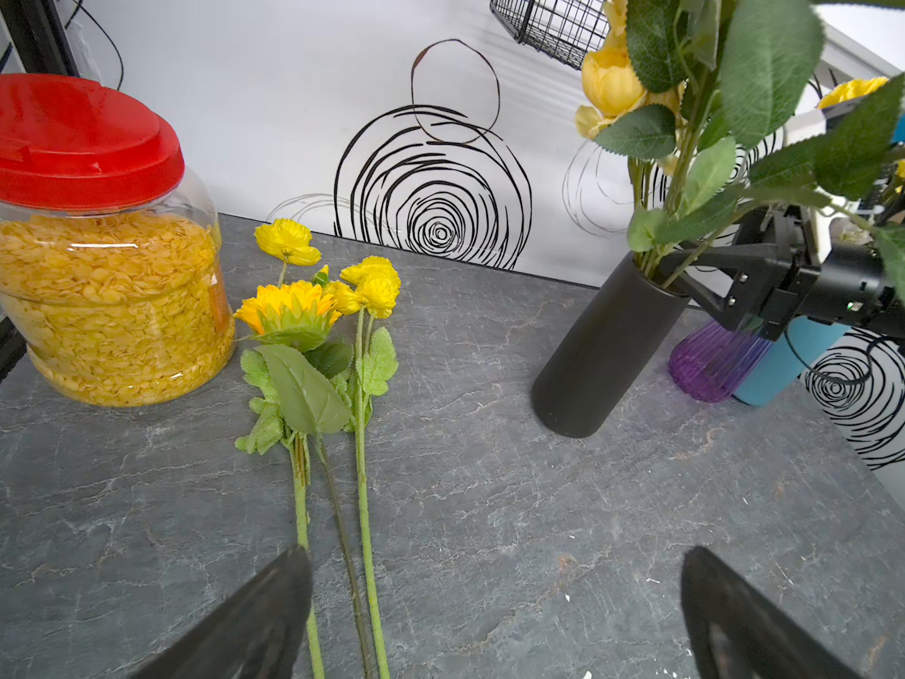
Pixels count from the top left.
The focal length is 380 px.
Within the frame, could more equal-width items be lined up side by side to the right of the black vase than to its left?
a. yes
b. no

b.

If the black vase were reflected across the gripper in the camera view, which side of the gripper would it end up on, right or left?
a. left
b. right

a.

